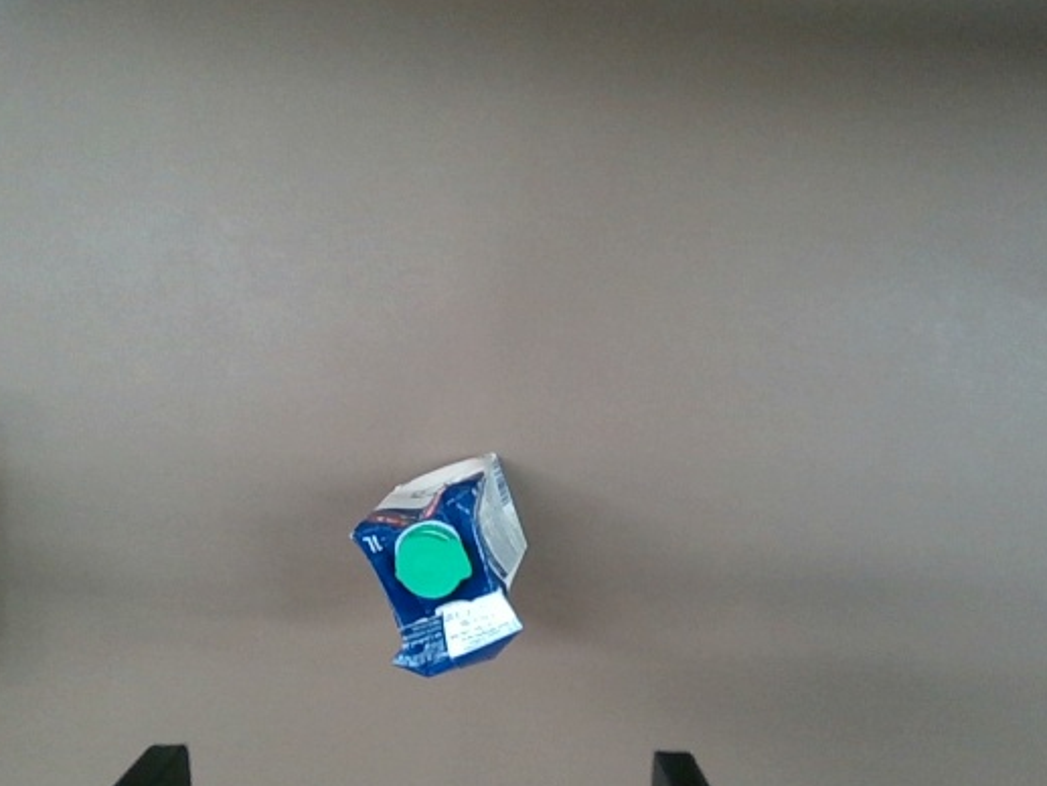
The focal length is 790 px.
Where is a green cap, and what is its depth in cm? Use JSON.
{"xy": [432, 564], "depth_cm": 34.6}
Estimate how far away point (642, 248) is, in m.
0.516
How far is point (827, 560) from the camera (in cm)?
53.5
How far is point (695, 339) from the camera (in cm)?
52.1
